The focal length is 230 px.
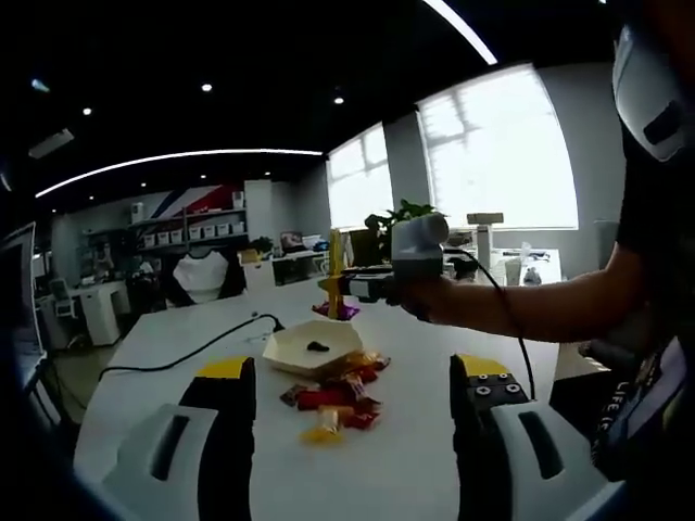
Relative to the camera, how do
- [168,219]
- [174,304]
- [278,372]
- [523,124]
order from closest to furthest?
1. [278,372]
2. [174,304]
3. [523,124]
4. [168,219]

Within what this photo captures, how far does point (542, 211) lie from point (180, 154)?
462.8cm

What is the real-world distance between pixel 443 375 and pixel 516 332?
0.163 meters

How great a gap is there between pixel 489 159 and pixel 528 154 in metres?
0.459

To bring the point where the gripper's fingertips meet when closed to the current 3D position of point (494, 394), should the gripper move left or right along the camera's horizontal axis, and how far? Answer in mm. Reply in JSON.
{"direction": "right", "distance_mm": 53}

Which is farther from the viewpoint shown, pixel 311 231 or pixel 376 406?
pixel 311 231

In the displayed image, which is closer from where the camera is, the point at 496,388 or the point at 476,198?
the point at 496,388

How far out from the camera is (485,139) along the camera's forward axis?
1.905 meters

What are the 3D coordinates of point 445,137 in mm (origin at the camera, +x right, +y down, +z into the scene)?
(1089, -1432, 2281)

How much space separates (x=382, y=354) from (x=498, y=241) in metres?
2.225

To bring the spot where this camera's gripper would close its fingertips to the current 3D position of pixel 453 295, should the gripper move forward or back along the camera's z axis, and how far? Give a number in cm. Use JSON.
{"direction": "forward", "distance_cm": 12.4}

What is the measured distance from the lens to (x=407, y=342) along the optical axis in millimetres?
453

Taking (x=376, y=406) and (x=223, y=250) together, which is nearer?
(x=376, y=406)

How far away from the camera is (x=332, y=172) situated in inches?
165.01

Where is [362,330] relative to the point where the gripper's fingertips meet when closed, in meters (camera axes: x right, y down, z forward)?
(0.023, 0.129, 0.421)

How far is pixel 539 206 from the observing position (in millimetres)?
1636

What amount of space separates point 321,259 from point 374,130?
7.097 ft

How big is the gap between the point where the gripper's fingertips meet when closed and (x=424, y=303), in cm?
16.8

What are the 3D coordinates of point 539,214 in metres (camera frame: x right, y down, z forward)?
(1.806, -0.424, 1.653)

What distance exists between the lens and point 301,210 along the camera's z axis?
525.2 centimetres

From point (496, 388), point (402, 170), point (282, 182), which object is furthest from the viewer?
point (282, 182)

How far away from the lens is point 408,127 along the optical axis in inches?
103.03

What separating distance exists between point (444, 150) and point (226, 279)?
8.448 ft

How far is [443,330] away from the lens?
478 mm

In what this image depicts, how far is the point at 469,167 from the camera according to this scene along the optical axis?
7.062ft

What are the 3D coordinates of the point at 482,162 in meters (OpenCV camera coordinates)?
(1.380, -1.026, 2.012)

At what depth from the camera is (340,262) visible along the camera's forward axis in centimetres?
35.3
